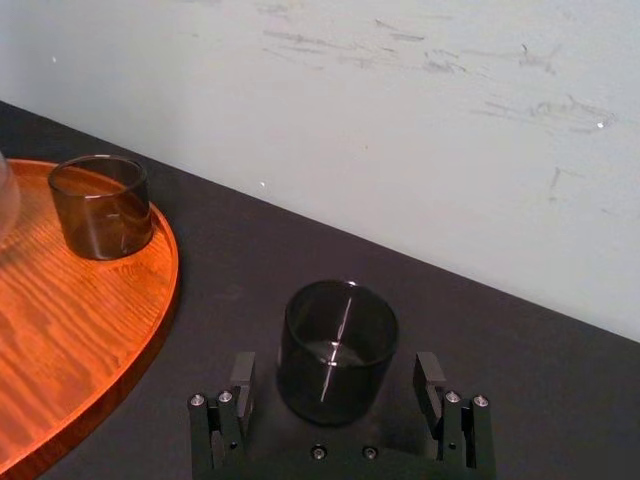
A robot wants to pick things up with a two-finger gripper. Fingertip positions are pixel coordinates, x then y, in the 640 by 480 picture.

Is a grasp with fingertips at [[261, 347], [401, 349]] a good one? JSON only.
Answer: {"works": true}

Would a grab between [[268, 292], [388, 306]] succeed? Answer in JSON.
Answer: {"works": false, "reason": "slips"}

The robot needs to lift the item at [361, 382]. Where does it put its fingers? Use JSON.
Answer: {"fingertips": [[266, 331], [403, 371]]}

